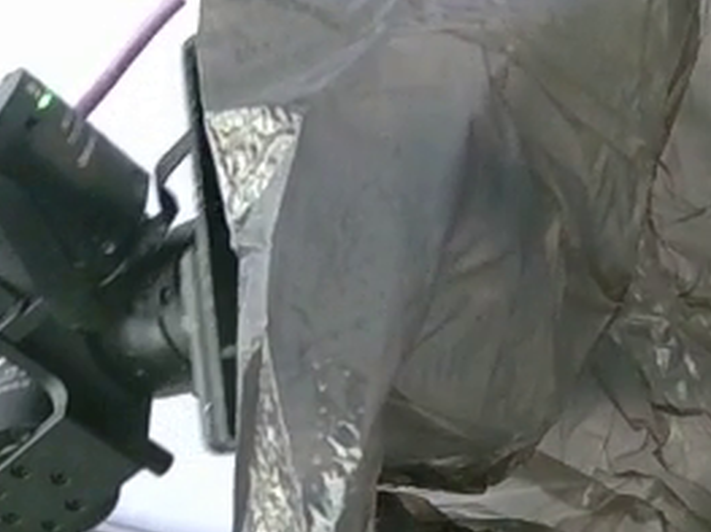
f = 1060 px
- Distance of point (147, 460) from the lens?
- 14.4 in
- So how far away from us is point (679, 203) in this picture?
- 8.2 in
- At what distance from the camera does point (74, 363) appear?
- 14.0 in
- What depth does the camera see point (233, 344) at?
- 9.9 in
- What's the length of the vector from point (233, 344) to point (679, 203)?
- 4.2 in
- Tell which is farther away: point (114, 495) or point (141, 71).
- point (141, 71)
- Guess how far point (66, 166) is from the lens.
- 12.9 in
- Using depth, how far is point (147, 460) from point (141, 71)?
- 13.2 in
